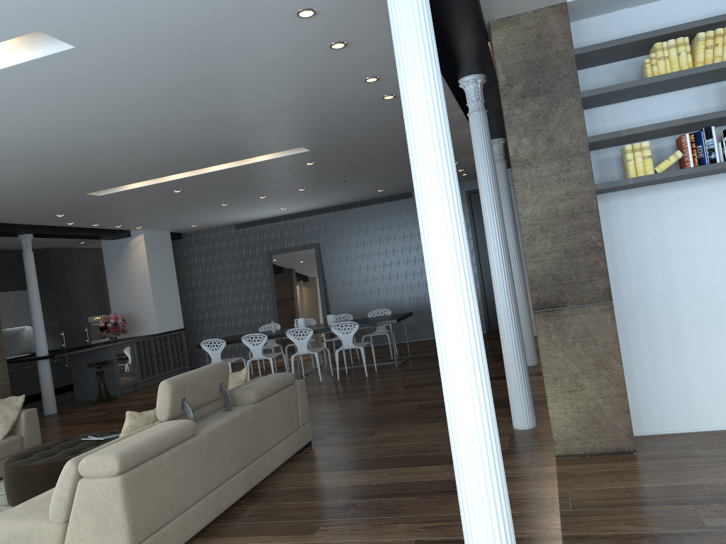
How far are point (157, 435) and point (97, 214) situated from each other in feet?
23.3

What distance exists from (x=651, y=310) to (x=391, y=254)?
28.0 feet

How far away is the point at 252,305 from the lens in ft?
44.9

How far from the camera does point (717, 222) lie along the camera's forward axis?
169 inches

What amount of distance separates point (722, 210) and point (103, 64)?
4210 millimetres

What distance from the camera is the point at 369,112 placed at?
6.17 metres

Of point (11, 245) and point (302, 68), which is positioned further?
point (11, 245)

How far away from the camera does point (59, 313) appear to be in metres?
12.9

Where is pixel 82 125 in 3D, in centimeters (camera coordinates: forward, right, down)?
(520, -232, -122)

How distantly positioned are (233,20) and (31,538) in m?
3.07

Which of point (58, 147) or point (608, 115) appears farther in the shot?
point (58, 147)

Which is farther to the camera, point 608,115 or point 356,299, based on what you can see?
point 356,299

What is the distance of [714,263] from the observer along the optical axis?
430 cm

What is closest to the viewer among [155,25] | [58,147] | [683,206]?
[155,25]

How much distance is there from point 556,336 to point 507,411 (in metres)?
1.75

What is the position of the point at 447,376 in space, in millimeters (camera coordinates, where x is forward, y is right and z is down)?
(2276, 307, 379)

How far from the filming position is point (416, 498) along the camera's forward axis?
3890 mm

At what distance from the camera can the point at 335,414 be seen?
672 centimetres

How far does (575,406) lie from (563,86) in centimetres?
213

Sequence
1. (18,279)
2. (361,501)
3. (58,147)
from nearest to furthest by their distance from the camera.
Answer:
(361,501) < (58,147) < (18,279)

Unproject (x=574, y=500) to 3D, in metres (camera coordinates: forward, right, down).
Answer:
(3.49, 1.18, 1.27)

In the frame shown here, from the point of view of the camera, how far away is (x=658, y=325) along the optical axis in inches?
174

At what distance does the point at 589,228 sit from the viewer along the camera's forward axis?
413 cm
